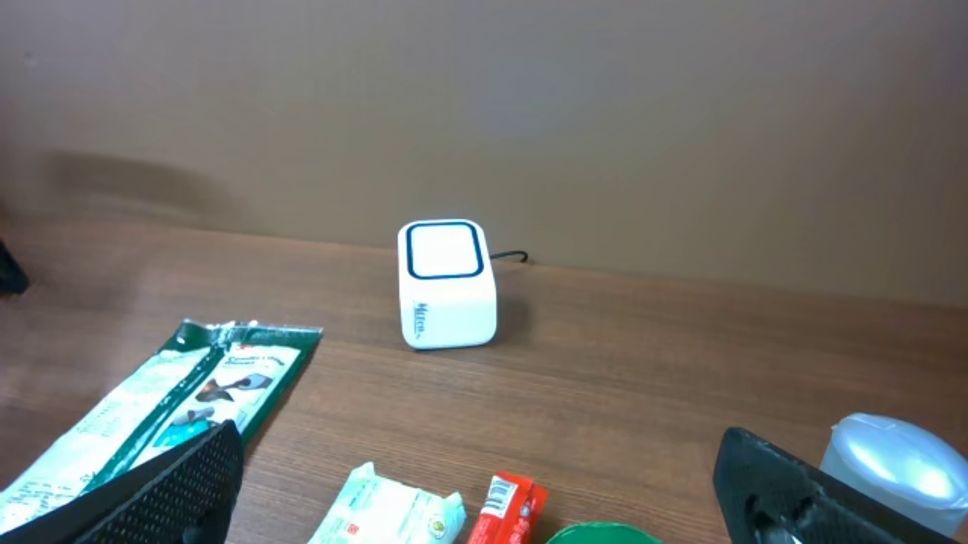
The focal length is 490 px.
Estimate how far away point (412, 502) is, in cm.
27.0
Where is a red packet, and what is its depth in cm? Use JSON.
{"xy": [516, 499], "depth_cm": 27.0}
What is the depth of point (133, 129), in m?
0.713
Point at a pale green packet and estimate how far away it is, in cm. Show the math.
Location: (384, 513)
Opposite edges: (335, 503), (462, 503)
Size in the image = 462 - 335 = 127 px
Real size ≈ 7.1 cm
Distance = focal length · real size / size in the image = 490 · 7.1 / 127 = 27.4 cm
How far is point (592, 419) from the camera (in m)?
0.376
